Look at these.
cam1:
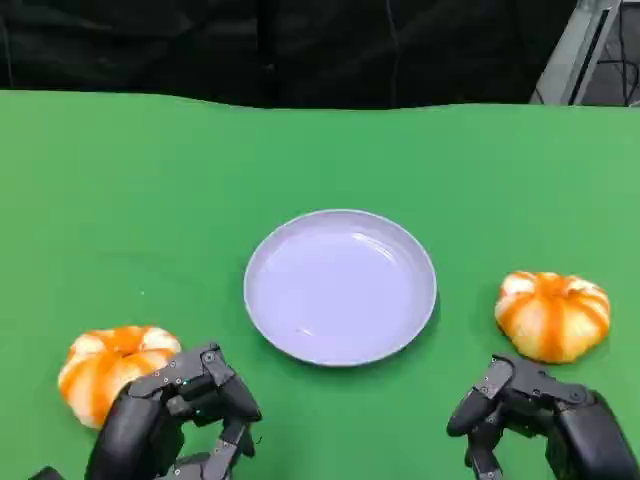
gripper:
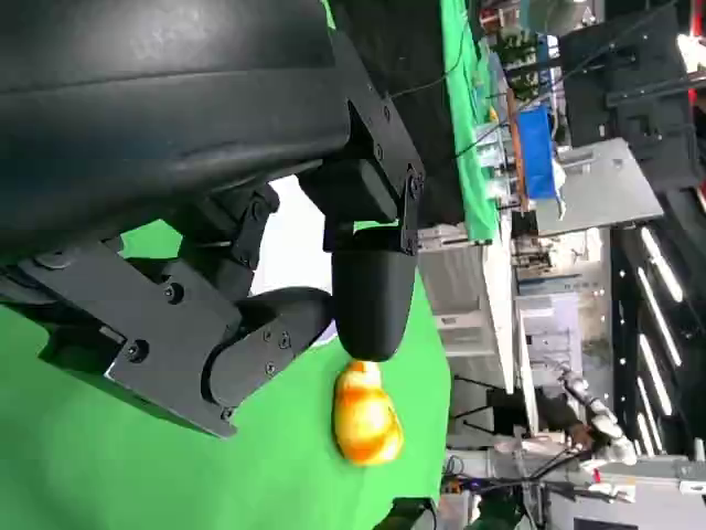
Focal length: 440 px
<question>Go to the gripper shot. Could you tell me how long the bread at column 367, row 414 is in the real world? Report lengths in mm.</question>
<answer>90</answer>
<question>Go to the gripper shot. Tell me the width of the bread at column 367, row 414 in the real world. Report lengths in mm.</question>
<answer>59</answer>
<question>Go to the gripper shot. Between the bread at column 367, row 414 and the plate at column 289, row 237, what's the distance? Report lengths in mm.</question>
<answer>170</answer>
